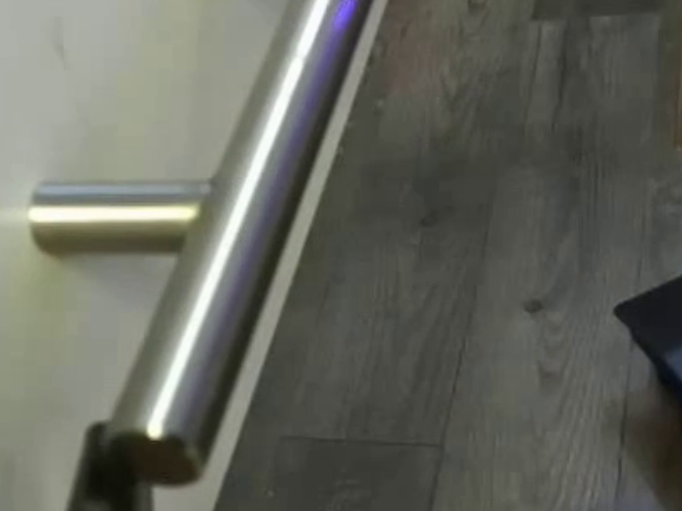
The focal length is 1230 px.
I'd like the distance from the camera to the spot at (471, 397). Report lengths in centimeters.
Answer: approximately 112.2 cm
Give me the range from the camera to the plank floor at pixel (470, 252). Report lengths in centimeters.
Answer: approximately 125.3 cm
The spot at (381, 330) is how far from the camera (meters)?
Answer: approximately 1.206 m
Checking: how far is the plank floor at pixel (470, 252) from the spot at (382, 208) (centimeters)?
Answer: approximately 12.1 cm
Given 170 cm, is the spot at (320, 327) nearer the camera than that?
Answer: yes
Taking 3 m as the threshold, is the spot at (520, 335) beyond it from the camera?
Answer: no
